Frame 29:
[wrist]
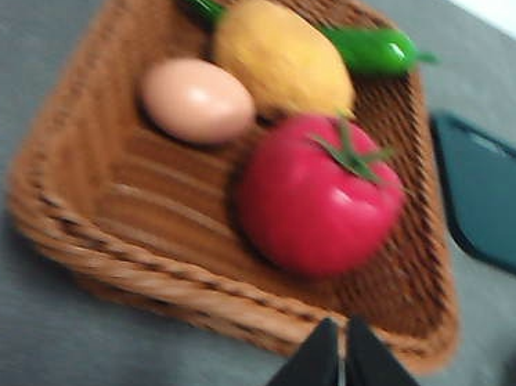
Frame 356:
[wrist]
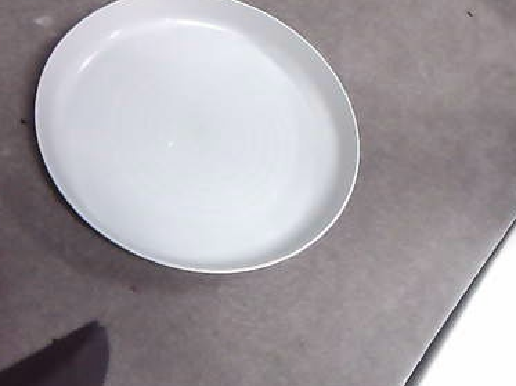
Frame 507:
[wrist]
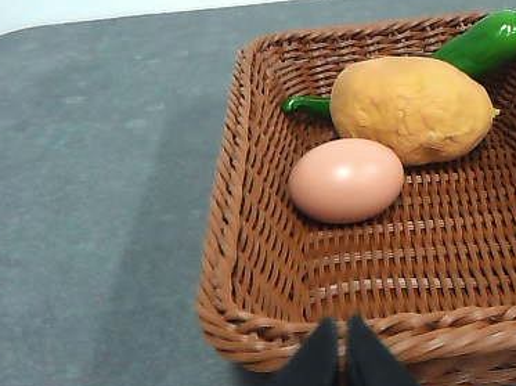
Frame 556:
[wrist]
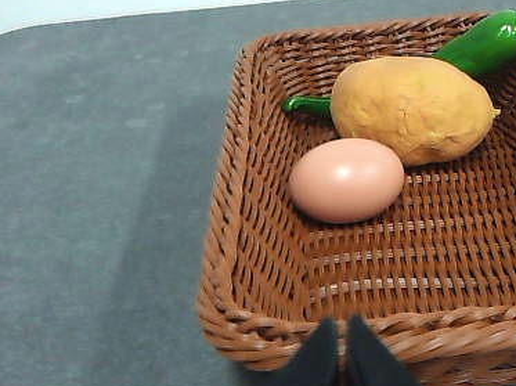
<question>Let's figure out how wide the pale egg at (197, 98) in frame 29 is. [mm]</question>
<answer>58 mm</answer>
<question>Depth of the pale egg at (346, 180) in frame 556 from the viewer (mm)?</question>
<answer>309 mm</answer>
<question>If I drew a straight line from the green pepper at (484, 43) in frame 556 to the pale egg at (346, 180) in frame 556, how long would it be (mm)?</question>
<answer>144 mm</answer>
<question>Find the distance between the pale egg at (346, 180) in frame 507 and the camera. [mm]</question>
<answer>309 mm</answer>
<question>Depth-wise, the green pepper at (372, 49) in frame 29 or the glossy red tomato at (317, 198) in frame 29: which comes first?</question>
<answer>the glossy red tomato</answer>
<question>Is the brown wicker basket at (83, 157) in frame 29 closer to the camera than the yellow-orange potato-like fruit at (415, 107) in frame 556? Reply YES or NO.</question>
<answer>YES</answer>
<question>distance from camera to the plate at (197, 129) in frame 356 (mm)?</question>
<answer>379 mm</answer>
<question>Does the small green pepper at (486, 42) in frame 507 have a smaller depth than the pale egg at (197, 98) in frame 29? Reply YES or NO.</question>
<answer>NO</answer>
